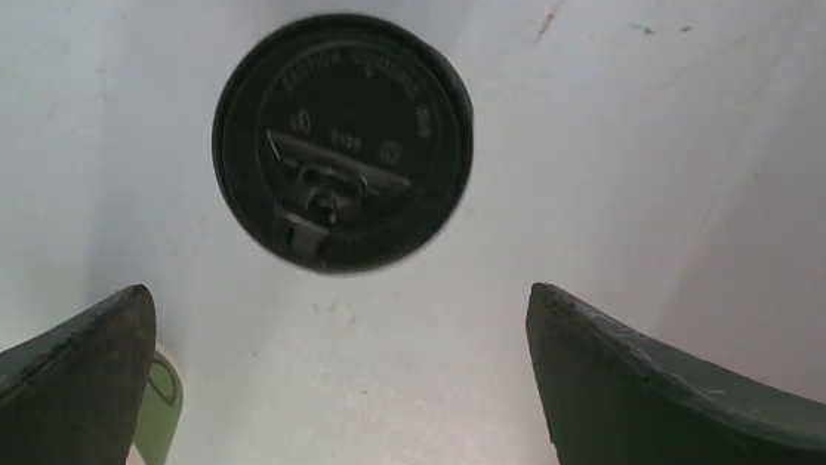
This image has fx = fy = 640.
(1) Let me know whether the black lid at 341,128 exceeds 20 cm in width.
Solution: Nope
